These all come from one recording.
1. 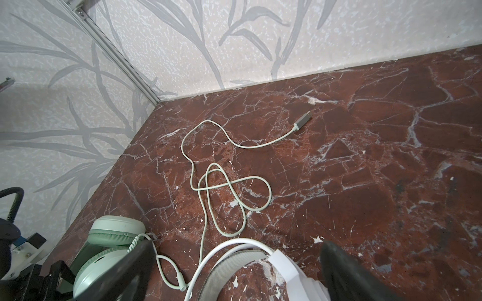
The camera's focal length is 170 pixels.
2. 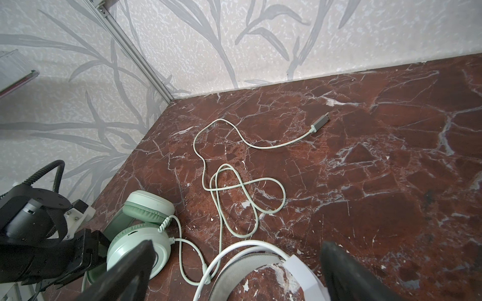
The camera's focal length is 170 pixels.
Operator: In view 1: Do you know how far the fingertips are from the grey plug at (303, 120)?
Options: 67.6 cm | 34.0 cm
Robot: 34.0 cm
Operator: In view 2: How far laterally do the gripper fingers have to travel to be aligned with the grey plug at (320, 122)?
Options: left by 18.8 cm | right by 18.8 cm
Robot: right by 18.8 cm
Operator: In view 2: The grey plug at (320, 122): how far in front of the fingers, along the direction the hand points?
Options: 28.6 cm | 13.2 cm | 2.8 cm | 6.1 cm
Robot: 28.6 cm
